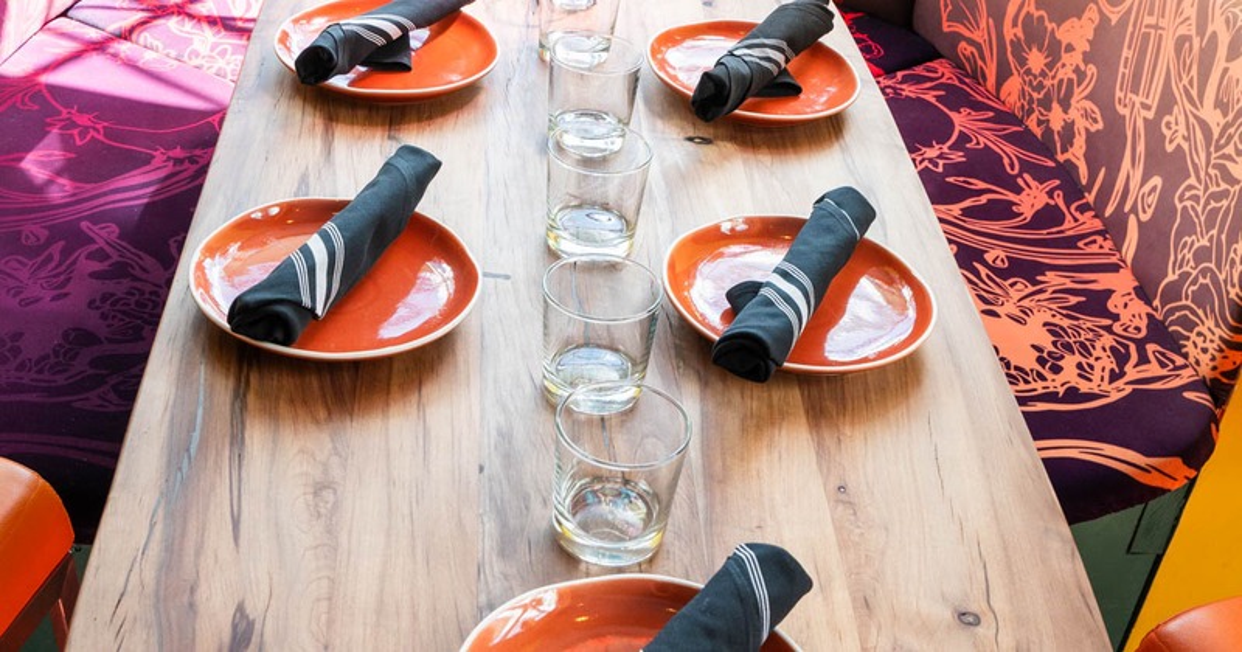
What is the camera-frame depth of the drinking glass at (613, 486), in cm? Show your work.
Opposite edges: (621, 382), (621, 568)
Physical size parallel to the image plane ≈ 13.1 cm
Apparent size = 568 - 382 = 186 px
Focal length ≈ 1270 px
Distance from the camera = focal length × physical size / apparent size = 1270 × 13.1 / 186 = 89.4 cm
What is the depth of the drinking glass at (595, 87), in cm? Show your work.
Opposite edges: (594, 33), (594, 157)
Physical size parallel to the image plane ≈ 13.5 cm
Apparent size = 157 - 33 = 124 px
Distance from the camera = focal length × physical size / apparent size = 1270 × 13.5 / 124 = 138.3 cm
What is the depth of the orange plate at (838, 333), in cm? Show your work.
Opposite edges: (667, 251), (932, 332)
Physical size parallel to the image plane ≈ 26.1 cm
Apparent size = √((932 - 667)² + (332 - 251)²) = 277 px
Distance from the camera = focal length × physical size / apparent size = 1270 × 26.1 / 277 = 119.7 cm
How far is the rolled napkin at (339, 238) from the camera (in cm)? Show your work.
Opposite edges: (246, 337), (440, 160)
Physical size parallel to the image plane ≈ 22.6 cm
Apparent size = √((440 - 246)² + (337 - 160)²) = 263 px
Distance from the camera = focal length × physical size / apparent size = 1270 × 22.6 / 263 = 109.1 cm
